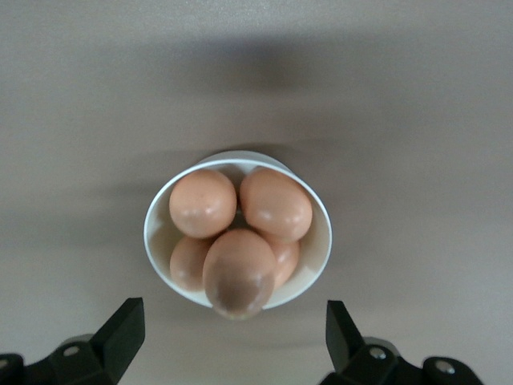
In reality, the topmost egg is 0.04 m wide.
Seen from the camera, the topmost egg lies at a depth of 0.18 m.
